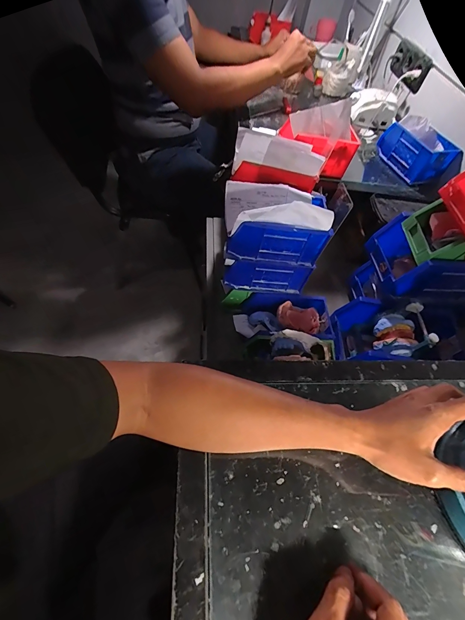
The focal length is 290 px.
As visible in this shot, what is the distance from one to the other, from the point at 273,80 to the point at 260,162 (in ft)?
1.417

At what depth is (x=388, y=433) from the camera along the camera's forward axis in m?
0.291

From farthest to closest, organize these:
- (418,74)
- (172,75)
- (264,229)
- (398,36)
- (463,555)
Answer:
(398,36), (418,74), (172,75), (264,229), (463,555)

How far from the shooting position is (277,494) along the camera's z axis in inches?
12.46

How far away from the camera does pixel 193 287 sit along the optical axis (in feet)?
4.897

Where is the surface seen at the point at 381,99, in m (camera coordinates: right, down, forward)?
(0.430, -0.606, 0.836)

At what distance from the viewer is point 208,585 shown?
0.270m

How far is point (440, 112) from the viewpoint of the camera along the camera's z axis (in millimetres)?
835

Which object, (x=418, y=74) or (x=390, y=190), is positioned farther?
(x=418, y=74)

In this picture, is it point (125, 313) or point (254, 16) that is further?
point (125, 313)

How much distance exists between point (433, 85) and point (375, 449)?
1.002 meters

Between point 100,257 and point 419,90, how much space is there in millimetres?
1382

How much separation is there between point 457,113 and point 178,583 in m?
1.196

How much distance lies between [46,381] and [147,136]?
2.931ft

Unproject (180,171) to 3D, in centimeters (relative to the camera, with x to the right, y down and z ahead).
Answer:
(-18.5, -49.4, 103.3)

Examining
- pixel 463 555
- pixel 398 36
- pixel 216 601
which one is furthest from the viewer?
pixel 398 36

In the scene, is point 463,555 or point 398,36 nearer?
point 463,555

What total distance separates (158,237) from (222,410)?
1252mm

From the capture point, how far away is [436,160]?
69.2cm

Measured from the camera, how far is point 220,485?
0.316 meters

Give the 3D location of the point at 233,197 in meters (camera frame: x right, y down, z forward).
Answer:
(0.003, -0.192, 0.496)

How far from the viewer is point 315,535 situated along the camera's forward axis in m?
0.300

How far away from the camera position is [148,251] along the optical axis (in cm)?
148.4
